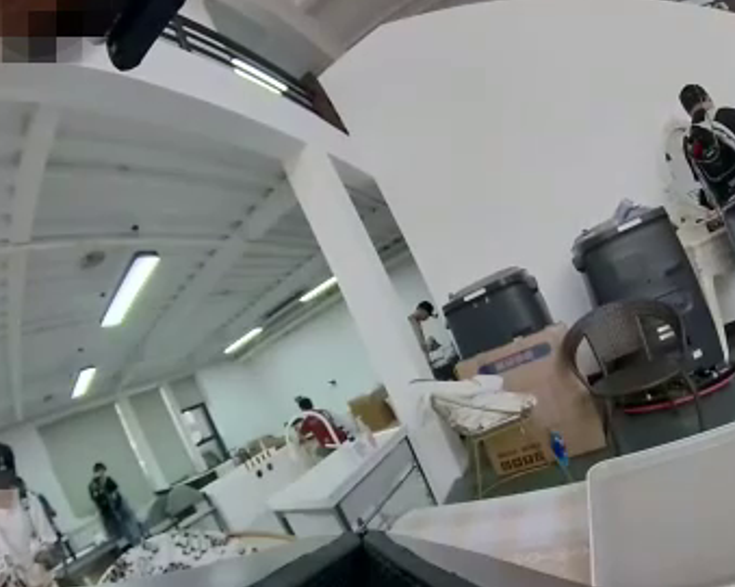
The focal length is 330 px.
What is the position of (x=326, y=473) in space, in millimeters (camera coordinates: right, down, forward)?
(-194, 836, 1373)

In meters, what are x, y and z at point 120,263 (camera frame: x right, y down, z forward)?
(-2.040, -0.350, 2.414)

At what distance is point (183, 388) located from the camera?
179.98 inches

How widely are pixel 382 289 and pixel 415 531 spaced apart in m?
1.610

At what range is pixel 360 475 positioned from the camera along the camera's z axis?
4.048ft

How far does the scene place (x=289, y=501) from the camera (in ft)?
3.971

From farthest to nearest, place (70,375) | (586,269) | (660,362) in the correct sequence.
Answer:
(70,375) → (586,269) → (660,362)

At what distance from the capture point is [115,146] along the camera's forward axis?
1562mm

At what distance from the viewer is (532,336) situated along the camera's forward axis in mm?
1518

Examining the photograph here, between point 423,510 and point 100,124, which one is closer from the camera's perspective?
point 423,510

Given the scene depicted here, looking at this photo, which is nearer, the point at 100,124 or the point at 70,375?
the point at 100,124

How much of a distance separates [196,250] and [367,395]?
3.635 meters

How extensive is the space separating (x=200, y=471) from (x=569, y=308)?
5.146 meters

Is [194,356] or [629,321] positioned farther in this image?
[194,356]

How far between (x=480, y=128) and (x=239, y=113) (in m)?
1.726

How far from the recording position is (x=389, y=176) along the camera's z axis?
9.228 ft

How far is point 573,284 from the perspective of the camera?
2145 millimetres

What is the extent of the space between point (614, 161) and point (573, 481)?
82.58 inches

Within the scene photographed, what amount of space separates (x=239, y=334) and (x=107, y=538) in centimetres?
327.7

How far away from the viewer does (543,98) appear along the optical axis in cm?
220.9

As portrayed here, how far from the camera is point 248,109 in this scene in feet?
5.533

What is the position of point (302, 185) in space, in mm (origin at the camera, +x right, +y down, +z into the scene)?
(-407, -702, 2118)

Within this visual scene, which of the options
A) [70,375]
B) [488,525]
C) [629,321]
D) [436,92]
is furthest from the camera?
[70,375]
